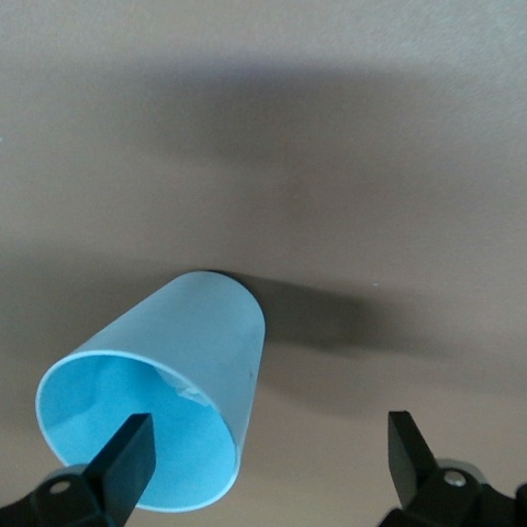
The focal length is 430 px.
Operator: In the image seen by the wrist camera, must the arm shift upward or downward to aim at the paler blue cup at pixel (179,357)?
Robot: Direction: up.
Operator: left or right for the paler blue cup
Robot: Left, as far as I can tell.
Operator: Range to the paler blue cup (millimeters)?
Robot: Maybe 144 mm.
